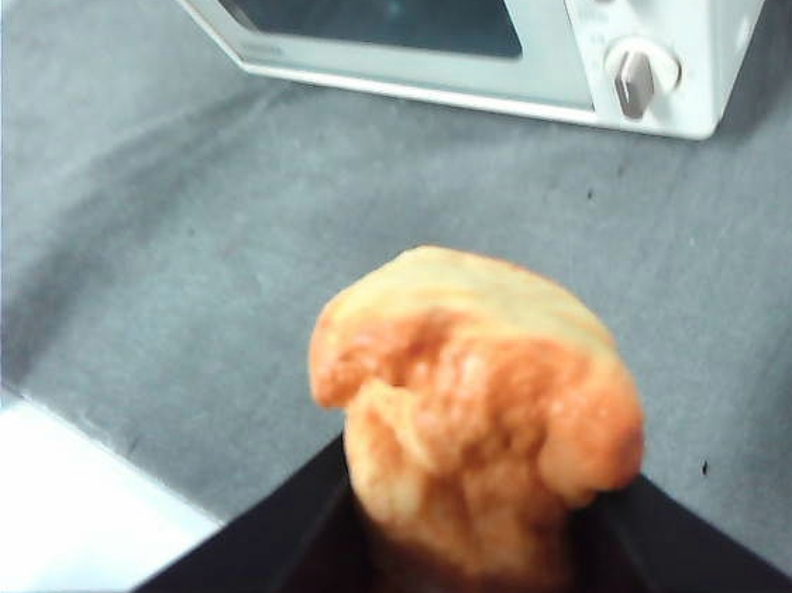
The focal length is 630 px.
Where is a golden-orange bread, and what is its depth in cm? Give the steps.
Position in the image: (472, 400)
Edge pixels: (348, 467), (634, 383)
Apparent size = √((634 - 348)² + (467 - 383)²) = 298 px
True size ≈ 3.9 cm
Distance = focal length × true size / apparent size = 630 × 3.9 / 298 = 8.2 cm
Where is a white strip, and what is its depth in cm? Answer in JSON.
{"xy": [71, 527], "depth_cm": 40.4}
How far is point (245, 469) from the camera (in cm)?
37.9
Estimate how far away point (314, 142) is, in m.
0.477
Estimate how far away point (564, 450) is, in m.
0.077
